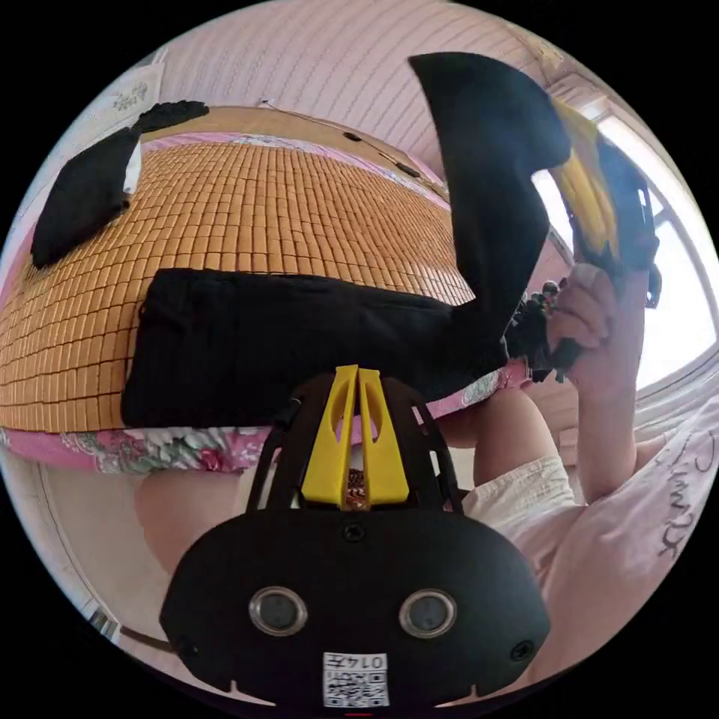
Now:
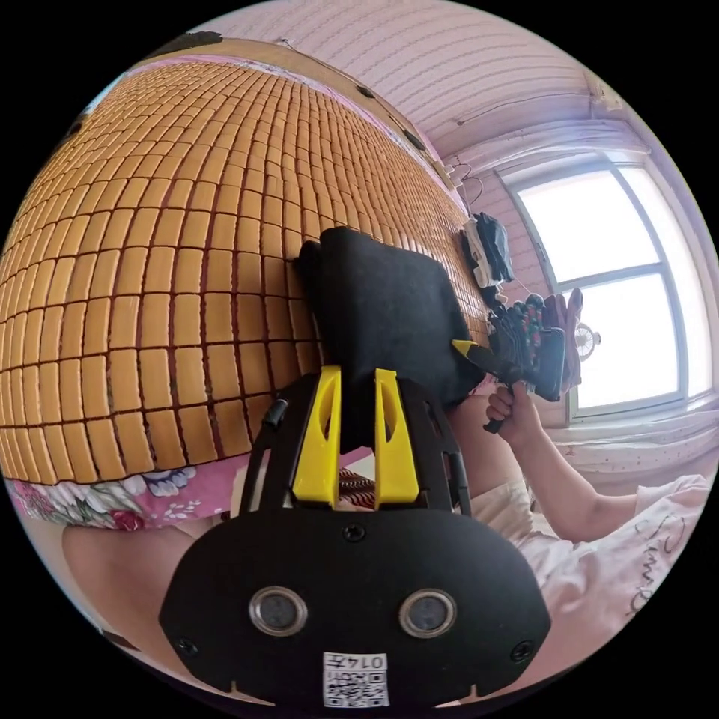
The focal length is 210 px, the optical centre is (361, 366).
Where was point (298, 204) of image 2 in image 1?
[320, 258]
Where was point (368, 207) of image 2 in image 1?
[371, 246]
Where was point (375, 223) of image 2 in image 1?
[379, 258]
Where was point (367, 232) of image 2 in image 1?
[374, 267]
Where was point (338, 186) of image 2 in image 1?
[346, 237]
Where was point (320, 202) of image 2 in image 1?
[335, 253]
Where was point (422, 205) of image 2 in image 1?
[423, 230]
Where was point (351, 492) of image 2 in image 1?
hidden
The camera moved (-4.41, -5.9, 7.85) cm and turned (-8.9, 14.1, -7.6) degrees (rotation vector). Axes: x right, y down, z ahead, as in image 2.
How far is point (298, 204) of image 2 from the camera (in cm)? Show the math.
Same point in image 1: (320, 258)
Lens distortion: too large to triangulate
Estimated depth ≈ 18.6 cm
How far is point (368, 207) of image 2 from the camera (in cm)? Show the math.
Same point in image 1: (371, 246)
Lens distortion: too large to triangulate
Estimated depth ≈ 27.8 cm
